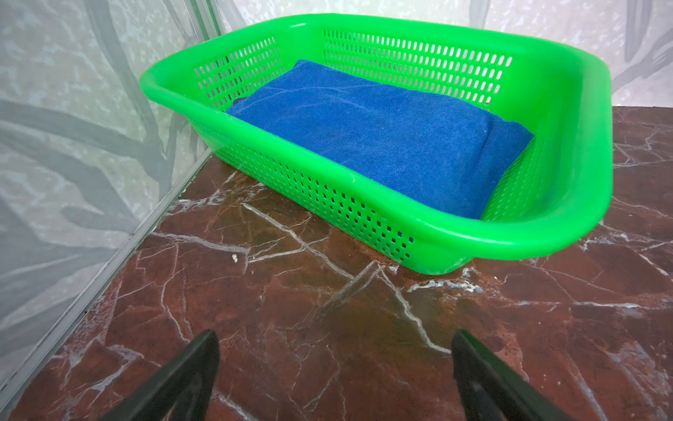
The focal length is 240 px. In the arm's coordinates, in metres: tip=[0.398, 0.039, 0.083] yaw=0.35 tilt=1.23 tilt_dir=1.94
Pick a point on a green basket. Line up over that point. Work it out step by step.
Green basket: pixel (583, 182)
Spot straight below the gripper: (339, 385)
Offset right in the image ≈ 0.119 m
Offset up in the image ≈ 0.055 m
Image right, in the arm's axes = (cos(yaw), sin(yaw)) = (cos(0.35), sin(0.35)) = (0.939, 0.343)
Image up, in the arm's axes = (-sin(yaw), cos(yaw)) = (-0.343, 0.939)
Move = offset right × image right + offset up × image up = 0.119 × (0.939, 0.343) + 0.055 × (-0.343, 0.939) = (0.093, 0.092) m
Target = tip + move = (0.398, 0.039) + (0.093, 0.092) = (0.491, 0.131) m
Distance to move = √(0.093² + 0.092²) = 0.131 m
Lined up to begin with (within 0.02 m)? 0.131 ≥ 0.02, so no
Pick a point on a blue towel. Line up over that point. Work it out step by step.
Blue towel: pixel (364, 127)
Spot straight below the gripper: (339, 385)
Offset right in the image ≈ 0.031 m
Offset up in the image ≈ 0.185 m
Image right, in the arm's axes = (cos(yaw), sin(yaw)) = (cos(0.35), sin(0.35)) = (0.939, 0.343)
Image up, in the arm's axes = (-sin(yaw), cos(yaw)) = (-0.343, 0.939)
Move = offset right × image right + offset up × image up = 0.031 × (0.939, 0.343) + 0.185 × (-0.343, 0.939) = (-0.034, 0.184) m
Target = tip + move = (0.398, 0.039) + (-0.034, 0.184) = (0.364, 0.223) m
Distance to move = √((-0.034)² + 0.184²) = 0.187 m
Lined up to begin with (within 0.02 m)? 0.187 ≥ 0.02, so no
